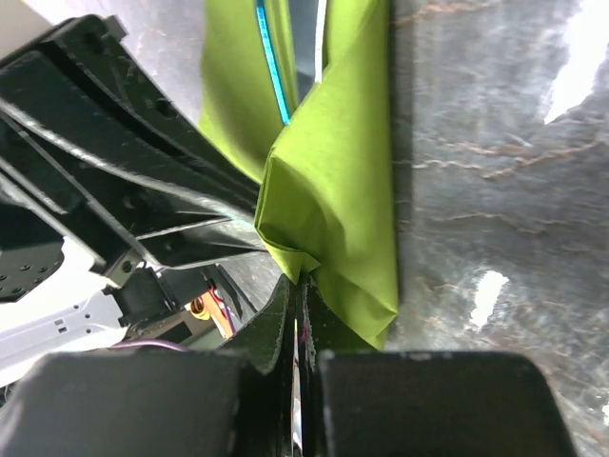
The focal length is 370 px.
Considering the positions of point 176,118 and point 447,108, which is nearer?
point 447,108

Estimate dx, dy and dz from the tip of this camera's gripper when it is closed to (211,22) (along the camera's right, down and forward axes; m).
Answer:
(-0.037, -0.109, 0.009)

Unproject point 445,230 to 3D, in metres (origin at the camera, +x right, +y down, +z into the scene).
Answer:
(0.040, 0.000, 0.104)

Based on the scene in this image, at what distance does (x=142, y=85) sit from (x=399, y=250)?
11.8cm

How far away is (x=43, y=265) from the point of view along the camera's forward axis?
0.25m

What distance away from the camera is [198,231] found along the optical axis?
0.17 meters

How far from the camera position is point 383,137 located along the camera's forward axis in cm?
9.8

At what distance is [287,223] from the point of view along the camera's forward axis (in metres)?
0.13

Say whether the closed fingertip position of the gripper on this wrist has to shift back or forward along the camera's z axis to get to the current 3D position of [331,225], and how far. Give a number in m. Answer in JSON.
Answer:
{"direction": "back", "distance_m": 0.027}

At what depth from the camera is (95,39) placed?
0.14m

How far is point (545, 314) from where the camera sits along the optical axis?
0.293 feet

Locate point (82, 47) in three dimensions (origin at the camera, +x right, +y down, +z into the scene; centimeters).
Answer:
(-8.0, -6.6, 13.4)

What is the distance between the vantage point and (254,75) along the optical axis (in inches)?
5.89

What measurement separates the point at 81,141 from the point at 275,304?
0.294 ft

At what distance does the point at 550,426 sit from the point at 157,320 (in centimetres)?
52.5

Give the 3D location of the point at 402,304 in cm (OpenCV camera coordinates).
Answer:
(3.9, 2.9, 14.5)

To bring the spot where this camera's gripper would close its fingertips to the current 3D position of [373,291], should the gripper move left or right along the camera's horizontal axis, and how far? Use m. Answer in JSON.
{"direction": "right", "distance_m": 0.028}

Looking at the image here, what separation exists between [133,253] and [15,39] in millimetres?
95

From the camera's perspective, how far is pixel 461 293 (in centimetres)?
11.2

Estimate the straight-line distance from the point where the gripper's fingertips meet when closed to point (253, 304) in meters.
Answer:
0.29

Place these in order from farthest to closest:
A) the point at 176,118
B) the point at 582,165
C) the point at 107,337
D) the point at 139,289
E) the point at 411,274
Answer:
1. the point at 139,289
2. the point at 107,337
3. the point at 176,118
4. the point at 411,274
5. the point at 582,165

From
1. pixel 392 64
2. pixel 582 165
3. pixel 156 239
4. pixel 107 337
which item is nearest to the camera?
pixel 582 165

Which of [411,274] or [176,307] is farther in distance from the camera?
[176,307]

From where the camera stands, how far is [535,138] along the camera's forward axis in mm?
71

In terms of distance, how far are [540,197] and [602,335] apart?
0.111 feet

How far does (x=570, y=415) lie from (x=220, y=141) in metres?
0.21

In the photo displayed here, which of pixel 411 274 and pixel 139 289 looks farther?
pixel 139 289
